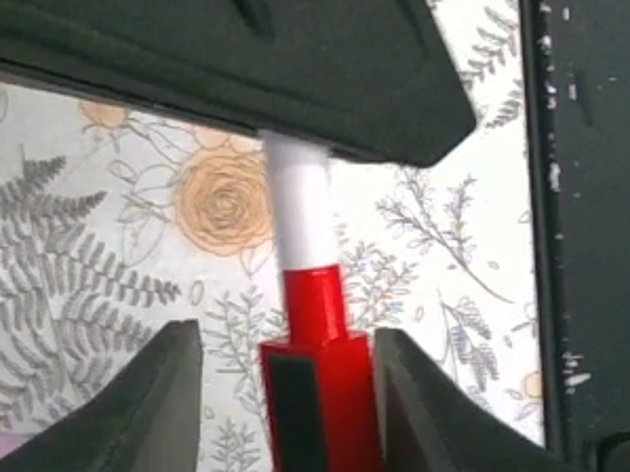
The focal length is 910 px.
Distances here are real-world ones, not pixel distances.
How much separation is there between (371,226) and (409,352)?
0.703ft

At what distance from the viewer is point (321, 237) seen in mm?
127

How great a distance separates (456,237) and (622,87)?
0.084m

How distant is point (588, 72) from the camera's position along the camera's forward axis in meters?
0.339

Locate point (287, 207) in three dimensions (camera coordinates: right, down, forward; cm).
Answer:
(-0.4, -0.4, 12.6)

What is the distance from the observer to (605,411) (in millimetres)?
355

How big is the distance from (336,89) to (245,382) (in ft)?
0.782

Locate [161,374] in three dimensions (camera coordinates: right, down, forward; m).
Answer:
(-0.020, 0.018, 0.117)

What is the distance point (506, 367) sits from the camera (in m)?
0.350

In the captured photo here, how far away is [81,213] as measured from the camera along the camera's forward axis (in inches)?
13.10

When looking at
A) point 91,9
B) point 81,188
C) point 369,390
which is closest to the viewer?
point 91,9

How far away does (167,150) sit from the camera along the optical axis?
13.08 inches

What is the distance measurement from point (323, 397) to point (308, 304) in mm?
13

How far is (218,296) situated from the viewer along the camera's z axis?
340 millimetres

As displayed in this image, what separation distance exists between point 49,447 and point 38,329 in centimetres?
25.5

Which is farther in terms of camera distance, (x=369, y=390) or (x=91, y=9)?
(x=369, y=390)

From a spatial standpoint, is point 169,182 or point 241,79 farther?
point 169,182

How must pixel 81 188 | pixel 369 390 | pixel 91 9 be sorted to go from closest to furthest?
pixel 91 9, pixel 369 390, pixel 81 188

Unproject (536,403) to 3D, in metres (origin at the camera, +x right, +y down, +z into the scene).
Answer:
(0.086, 0.065, 0.353)

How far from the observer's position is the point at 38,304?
336mm

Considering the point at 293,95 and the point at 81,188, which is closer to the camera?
the point at 293,95

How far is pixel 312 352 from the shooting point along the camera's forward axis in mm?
125
